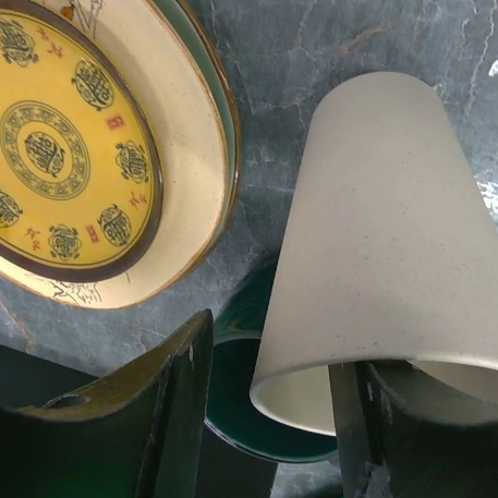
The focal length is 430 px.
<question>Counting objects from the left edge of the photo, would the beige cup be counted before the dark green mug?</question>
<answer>no</answer>
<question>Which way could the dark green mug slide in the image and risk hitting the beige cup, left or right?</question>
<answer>right</answer>
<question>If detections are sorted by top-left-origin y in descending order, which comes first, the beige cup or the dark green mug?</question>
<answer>the dark green mug</answer>
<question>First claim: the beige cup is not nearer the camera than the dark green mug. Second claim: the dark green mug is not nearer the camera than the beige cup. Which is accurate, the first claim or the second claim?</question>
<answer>the second claim</answer>
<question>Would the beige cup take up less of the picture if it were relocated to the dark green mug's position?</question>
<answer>yes</answer>
